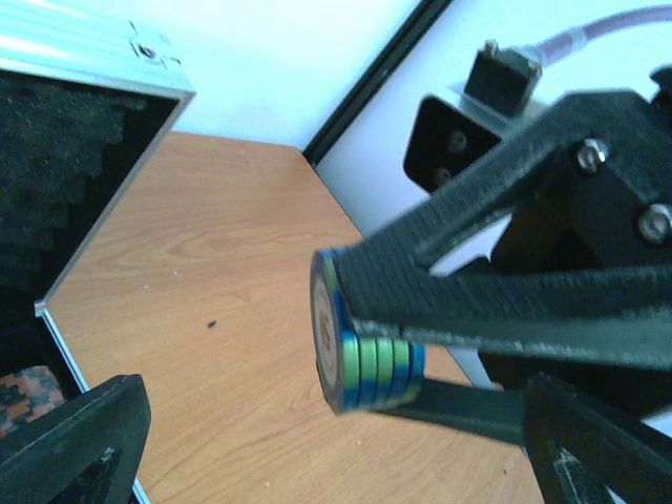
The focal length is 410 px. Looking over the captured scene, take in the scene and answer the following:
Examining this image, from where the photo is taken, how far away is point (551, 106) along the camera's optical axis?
0.100m

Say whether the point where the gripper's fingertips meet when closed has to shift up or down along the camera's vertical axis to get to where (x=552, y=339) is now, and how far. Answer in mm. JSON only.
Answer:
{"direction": "up", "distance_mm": 19}

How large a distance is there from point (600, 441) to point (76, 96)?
178mm

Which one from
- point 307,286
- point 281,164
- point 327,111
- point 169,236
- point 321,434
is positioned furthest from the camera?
point 327,111

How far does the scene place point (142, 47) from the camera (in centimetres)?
14.4

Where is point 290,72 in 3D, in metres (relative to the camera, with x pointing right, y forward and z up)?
(-0.061, 0.602, 0.267)

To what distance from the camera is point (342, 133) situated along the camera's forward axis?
2.554 ft

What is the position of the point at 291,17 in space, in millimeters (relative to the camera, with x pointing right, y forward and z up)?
(-52, 518, 301)

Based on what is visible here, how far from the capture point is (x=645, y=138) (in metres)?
0.090

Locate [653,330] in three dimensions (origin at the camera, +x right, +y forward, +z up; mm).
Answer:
(57, 72, -13)

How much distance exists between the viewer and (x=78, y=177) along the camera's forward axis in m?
0.184

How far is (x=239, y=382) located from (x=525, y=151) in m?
0.332

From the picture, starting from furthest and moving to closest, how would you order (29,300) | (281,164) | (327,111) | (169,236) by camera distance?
1. (327,111)
2. (281,164)
3. (169,236)
4. (29,300)

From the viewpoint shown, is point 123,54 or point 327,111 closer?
point 123,54

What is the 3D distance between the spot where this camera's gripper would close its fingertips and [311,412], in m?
0.324

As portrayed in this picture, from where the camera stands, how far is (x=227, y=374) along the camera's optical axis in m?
0.364

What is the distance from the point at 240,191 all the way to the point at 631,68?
53.3 centimetres

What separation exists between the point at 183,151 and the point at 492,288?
1.741ft

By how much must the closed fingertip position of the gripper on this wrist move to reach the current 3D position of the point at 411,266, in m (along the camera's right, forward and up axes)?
(0.015, -0.015, 0.032)

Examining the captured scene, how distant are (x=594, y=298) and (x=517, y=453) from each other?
60.7 centimetres

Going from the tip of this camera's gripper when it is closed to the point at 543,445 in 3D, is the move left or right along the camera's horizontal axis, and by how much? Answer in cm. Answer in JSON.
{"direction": "right", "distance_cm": 4.4}

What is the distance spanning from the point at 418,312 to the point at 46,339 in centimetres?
27.6

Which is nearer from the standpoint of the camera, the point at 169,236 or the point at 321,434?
the point at 321,434

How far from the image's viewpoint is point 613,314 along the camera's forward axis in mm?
72

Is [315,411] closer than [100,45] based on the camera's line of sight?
No

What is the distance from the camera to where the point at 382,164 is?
0.742m

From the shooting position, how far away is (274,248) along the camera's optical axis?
525 mm
